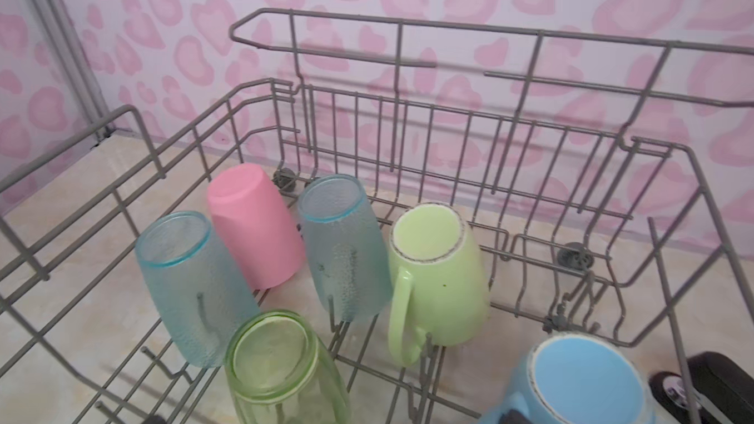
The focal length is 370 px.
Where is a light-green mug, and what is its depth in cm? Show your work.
Position in the image: (436, 274)
Edge pixels: (438, 203), (438, 345)
Span in pixels = 345 - 203 = 142 px
Real span ≈ 11.4 cm
Distance = focal length * real span / span in pixels = 370 * 11.4 / 142 = 29.7 cm
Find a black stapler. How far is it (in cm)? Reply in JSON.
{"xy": [741, 390], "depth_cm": 28.8}
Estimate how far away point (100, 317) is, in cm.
42.1
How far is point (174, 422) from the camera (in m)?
0.341
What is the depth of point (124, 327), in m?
0.411
